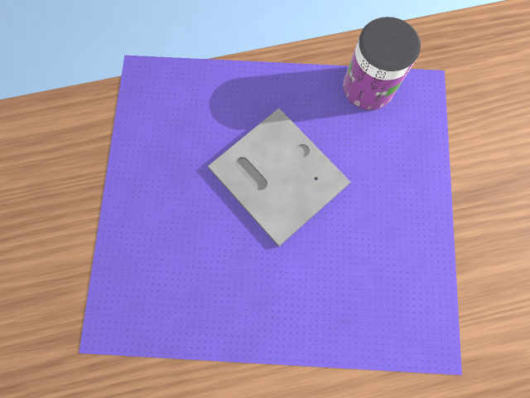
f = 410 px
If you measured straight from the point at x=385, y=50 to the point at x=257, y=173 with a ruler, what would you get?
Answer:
221 mm.
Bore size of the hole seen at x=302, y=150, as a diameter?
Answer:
19 mm.
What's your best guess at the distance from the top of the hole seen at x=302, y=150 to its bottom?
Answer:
4 mm.
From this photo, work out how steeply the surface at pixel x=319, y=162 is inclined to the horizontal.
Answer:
0°.
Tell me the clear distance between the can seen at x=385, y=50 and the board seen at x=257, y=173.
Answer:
85 mm.
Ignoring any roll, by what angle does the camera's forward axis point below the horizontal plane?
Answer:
76°.
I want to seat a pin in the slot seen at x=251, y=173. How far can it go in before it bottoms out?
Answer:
7 mm.
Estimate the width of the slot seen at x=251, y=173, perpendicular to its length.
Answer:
19 mm.
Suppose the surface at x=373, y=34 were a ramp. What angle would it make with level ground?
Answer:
0°.
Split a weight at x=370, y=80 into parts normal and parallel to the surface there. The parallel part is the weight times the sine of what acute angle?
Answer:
90°.
